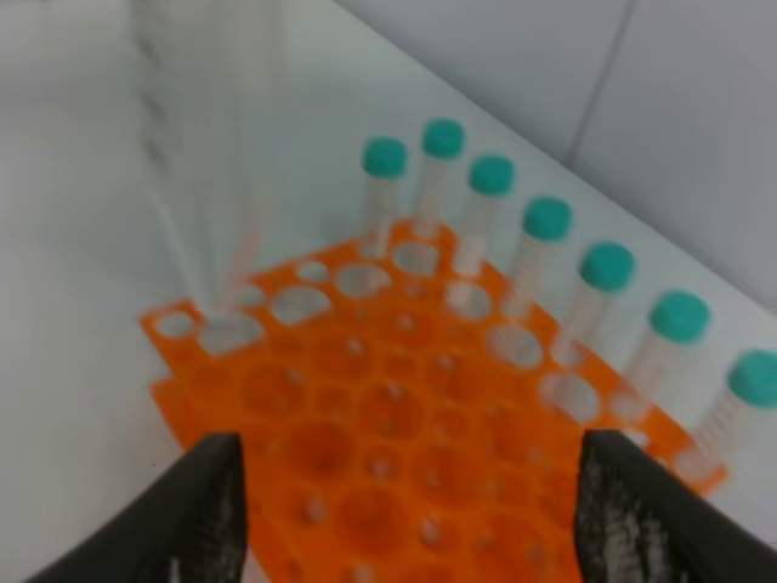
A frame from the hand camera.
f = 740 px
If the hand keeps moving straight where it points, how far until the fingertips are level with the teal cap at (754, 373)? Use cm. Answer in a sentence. Along the tool axis, the teal cap at (754, 373) sits beyond the tool tip by 13.9cm.
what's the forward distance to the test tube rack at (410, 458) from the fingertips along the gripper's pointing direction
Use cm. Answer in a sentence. The forward distance from the fingertips along the gripper's pointing direction to the test tube rack at (410, 458) is 15.5cm.
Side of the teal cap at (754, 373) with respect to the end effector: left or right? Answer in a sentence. Horizontally, the teal cap at (754, 373) is offset from the gripper to the right.
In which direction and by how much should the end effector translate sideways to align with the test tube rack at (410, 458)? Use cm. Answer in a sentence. The side offset from the fingertips to the test tube rack at (410, 458) works out to 1.0cm right.
